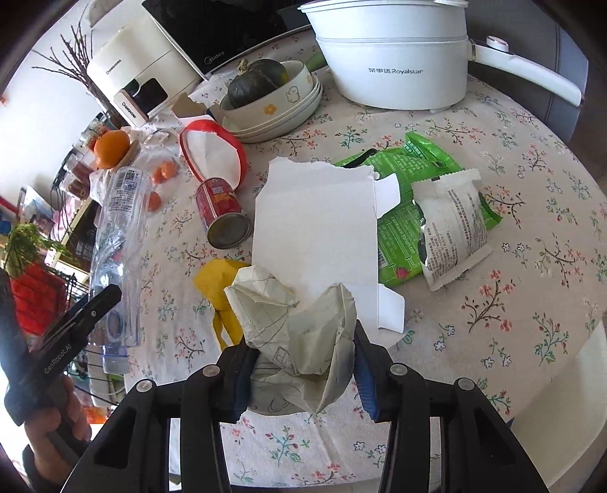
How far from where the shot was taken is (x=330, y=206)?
0.671 ft

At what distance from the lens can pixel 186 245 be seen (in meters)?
0.300

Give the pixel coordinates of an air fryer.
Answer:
[137, 68]

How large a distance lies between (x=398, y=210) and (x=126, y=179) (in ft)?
0.930

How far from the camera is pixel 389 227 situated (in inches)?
7.44

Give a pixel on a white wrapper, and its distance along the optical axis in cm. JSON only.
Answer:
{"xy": [451, 231], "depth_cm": 15.0}

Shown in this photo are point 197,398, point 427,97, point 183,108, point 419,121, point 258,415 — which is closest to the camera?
point 197,398

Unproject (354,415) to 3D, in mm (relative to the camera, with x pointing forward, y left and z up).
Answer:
(156, -39, -118)

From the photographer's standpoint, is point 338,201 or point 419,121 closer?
point 338,201

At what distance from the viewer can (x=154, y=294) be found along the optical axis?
29.3cm

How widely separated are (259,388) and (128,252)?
0.632 feet

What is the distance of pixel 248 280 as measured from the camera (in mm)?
111

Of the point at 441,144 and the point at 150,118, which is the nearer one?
the point at 441,144

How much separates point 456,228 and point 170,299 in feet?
1.085

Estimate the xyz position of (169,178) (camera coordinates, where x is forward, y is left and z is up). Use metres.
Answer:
(0.397, 0.278, 0.182)

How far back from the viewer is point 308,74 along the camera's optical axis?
9.92 inches

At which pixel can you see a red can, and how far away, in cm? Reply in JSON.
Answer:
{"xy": [222, 212], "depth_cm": 22.4}

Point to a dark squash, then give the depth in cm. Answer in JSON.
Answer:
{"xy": [258, 83], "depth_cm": 24.3}

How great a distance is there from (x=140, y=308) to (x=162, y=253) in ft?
0.308

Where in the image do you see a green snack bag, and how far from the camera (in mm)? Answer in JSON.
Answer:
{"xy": [401, 162], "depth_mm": 200}

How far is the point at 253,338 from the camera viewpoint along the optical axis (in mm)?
94

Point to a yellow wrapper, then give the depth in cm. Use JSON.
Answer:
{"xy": [218, 284], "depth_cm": 19.7}

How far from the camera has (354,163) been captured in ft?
0.707
